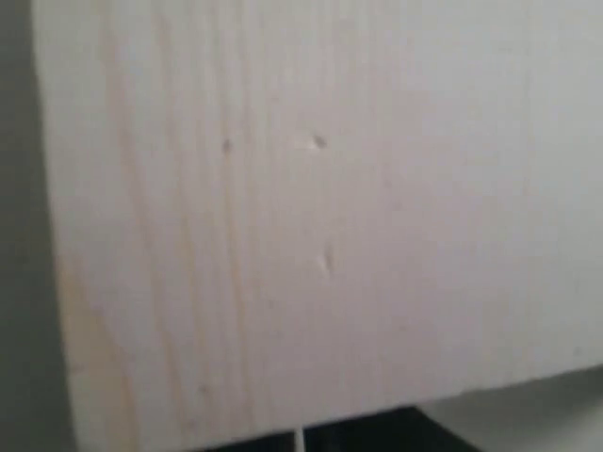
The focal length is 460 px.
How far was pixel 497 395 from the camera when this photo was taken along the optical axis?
165 millimetres

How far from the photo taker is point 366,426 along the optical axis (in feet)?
0.211

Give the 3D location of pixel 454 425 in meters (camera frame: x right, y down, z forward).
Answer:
(0.053, 0.076, 0.160)

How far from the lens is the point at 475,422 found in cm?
16.3

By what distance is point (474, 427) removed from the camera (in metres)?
0.163

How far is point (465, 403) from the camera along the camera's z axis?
0.528 ft

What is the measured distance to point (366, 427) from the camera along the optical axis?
64 mm

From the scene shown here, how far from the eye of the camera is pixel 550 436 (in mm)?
173

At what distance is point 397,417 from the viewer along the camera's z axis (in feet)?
0.219

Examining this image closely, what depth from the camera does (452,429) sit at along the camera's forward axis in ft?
0.526
